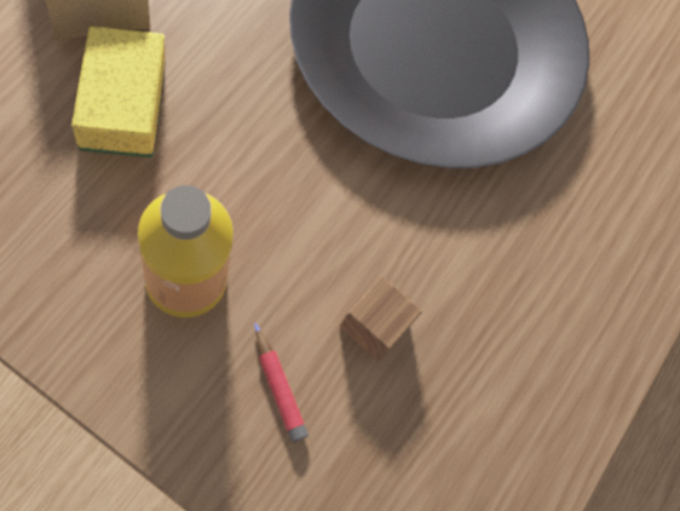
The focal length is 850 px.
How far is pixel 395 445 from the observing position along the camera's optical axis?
2.000 ft

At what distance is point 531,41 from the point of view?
735 mm

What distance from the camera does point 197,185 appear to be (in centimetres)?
64.9

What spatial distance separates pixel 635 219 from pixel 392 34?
25.0cm

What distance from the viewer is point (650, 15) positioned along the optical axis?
77.5cm

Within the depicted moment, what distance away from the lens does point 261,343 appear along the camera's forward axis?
0.607 metres

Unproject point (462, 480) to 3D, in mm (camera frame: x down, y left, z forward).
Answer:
(156, -85, 610)

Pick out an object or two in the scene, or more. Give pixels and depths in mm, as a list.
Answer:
- bottle (185,251): 514 mm
- marker (281,389): 596 mm

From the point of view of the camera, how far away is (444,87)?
27.95 inches

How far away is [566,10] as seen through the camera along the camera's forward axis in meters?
0.735

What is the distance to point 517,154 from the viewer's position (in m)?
0.676

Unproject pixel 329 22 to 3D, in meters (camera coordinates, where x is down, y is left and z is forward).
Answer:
(-0.195, 0.008, 0.706)

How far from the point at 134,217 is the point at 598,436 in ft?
1.233
